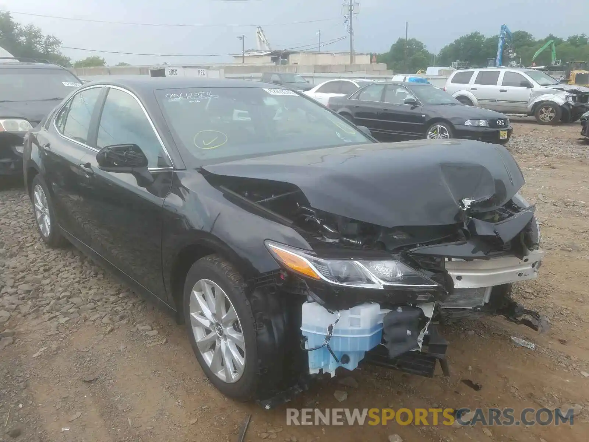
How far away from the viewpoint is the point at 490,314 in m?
2.47

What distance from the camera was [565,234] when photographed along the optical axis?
504cm

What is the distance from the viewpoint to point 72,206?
3.79 metres

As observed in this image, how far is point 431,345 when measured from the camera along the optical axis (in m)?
2.13

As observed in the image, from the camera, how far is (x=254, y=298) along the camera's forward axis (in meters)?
2.17

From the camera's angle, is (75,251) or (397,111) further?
(397,111)

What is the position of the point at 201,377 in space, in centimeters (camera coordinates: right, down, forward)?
(-54, 91, 273)

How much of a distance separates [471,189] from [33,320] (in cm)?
315

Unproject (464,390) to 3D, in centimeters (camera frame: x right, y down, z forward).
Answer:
(95, 94, 260)

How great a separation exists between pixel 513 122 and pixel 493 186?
16.6 metres

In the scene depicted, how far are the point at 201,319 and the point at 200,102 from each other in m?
1.47

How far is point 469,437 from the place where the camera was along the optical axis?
7.48ft

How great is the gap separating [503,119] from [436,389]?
8.66 m

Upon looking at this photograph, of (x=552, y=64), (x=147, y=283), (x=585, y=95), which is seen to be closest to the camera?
(x=147, y=283)

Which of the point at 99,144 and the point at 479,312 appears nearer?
the point at 479,312

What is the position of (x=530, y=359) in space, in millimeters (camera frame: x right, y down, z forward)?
(1450, 853, 2879)

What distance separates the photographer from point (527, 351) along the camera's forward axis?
2.96 metres

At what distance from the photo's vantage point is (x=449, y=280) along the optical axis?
2.11 m

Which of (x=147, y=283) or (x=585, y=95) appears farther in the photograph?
(x=585, y=95)

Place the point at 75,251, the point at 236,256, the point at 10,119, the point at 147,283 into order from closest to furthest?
the point at 236,256 < the point at 147,283 < the point at 75,251 < the point at 10,119

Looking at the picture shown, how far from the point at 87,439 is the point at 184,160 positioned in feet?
5.03

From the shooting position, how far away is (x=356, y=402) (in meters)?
2.52

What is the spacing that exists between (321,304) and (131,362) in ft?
5.01
